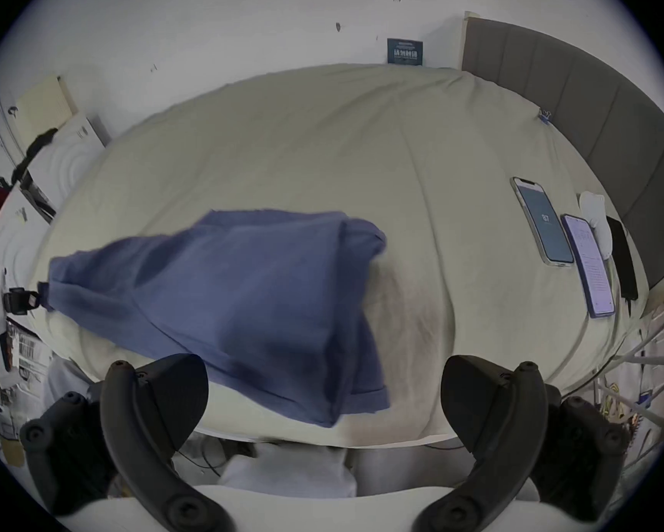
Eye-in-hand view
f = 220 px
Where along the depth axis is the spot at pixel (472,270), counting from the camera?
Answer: 18.7 centimetres or so.
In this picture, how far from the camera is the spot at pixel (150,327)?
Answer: 20.1 centimetres.
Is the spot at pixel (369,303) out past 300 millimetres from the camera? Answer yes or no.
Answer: no
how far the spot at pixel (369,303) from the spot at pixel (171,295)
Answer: Roughly 20.5 centimetres.
